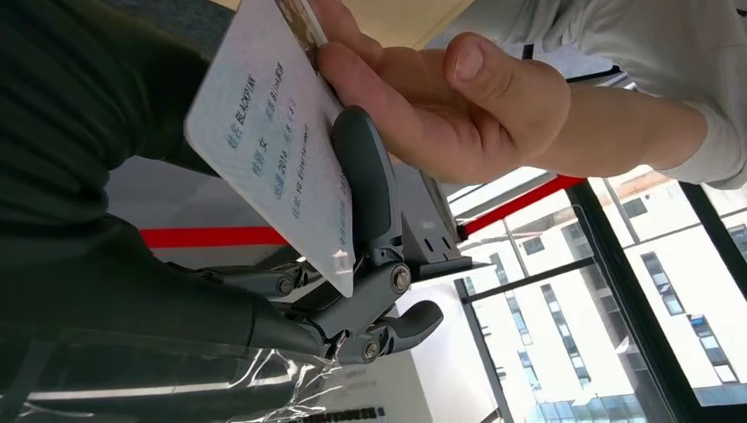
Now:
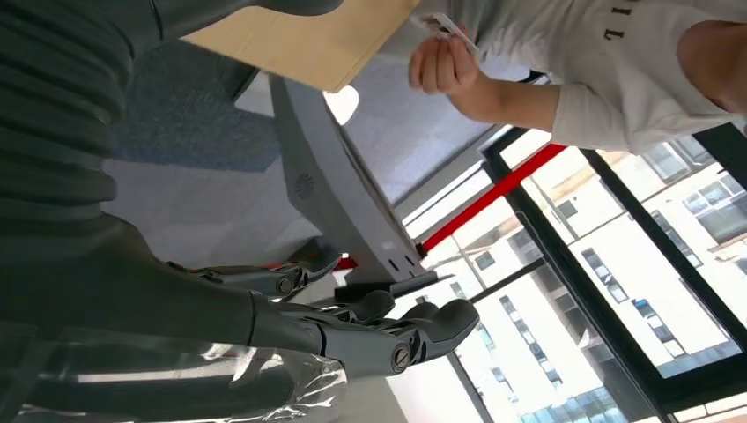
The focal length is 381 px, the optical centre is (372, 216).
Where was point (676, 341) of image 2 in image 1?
[729, 367]
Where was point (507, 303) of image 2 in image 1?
[549, 292]
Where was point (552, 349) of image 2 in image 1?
[587, 346]
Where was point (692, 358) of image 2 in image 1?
[744, 388]
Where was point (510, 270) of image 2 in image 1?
[558, 261]
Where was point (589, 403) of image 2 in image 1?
[615, 407]
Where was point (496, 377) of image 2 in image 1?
[522, 362]
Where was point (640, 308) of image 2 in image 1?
[696, 325]
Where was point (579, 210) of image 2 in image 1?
[649, 209]
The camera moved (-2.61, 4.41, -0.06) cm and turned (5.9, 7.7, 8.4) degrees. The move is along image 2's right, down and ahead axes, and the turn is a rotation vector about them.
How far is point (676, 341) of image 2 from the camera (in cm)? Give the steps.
In image 1: (729, 367)
Lens distortion: small
With the camera's turn undone = (729, 367) rotated by (-5.9, -7.7, -8.4) degrees = (673, 347)
Parallax in y = 347 - 341 = 6 px, too small to triangulate
Depth by eye: about 301.6 cm
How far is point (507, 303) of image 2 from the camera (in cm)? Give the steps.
In image 1: (549, 292)
Lens distortion: small
With the camera's turn undone = (549, 292) rotated by (-5.9, -7.7, -8.4) degrees = (505, 306)
Parallax in y = 306 - 303 = 3 px, too small to triangulate
Depth by eye: about 391.7 cm
